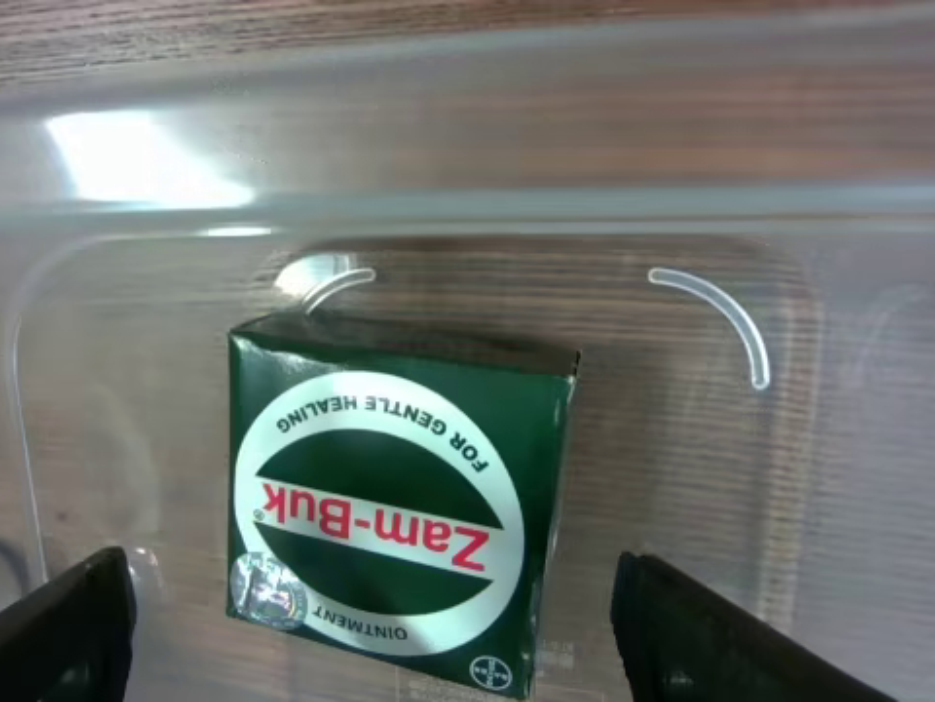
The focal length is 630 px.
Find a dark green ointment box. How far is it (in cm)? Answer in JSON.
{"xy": [402, 420], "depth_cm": 11.0}
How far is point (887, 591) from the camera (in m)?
0.127
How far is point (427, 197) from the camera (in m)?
0.133
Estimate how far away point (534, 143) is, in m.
0.125
